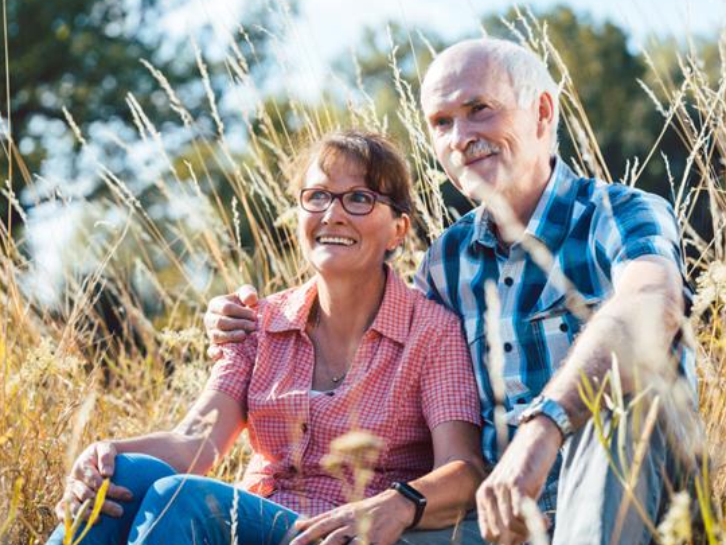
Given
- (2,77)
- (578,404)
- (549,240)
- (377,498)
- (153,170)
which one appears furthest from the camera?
(2,77)

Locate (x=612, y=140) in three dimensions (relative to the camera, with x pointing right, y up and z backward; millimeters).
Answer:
(4246, 2243, -18444)

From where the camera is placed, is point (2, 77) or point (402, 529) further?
point (2, 77)

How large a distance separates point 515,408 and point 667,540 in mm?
1035

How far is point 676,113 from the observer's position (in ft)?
8.86

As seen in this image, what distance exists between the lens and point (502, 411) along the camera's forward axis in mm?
2125

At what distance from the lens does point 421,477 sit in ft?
7.60

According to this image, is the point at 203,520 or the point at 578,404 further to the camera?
the point at 203,520

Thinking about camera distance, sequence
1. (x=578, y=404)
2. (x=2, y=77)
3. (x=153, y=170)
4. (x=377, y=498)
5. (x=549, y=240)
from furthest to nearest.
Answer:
(x=2, y=77)
(x=153, y=170)
(x=549, y=240)
(x=377, y=498)
(x=578, y=404)

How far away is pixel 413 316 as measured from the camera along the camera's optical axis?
8.11 ft

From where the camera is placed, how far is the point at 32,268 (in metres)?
3.26

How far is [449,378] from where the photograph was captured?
2319mm

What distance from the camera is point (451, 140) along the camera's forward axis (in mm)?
2536

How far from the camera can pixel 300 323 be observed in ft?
8.27

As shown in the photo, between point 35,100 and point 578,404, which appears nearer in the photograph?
point 578,404

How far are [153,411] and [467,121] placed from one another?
1.45 m

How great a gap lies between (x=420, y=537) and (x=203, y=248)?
79.1 inches

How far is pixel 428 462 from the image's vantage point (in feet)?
7.92

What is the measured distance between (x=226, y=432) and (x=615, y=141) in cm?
1690

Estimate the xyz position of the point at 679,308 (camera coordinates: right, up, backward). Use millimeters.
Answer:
(562, -64, -1920)

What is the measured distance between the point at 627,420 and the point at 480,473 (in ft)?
1.75

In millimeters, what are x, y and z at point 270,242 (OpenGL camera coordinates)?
(-291, 94, -3434)

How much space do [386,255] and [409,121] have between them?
55cm
